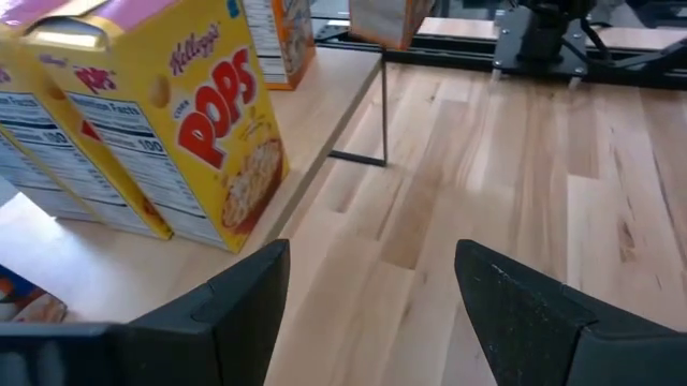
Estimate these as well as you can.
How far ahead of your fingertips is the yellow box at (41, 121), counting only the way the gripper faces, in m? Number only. 0.048
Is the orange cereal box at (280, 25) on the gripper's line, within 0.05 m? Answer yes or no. no
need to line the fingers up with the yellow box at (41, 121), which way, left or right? left
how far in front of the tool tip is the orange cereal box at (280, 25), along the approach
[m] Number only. 0.190
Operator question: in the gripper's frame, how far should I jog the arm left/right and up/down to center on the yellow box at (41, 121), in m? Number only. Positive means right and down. -0.137, -0.036
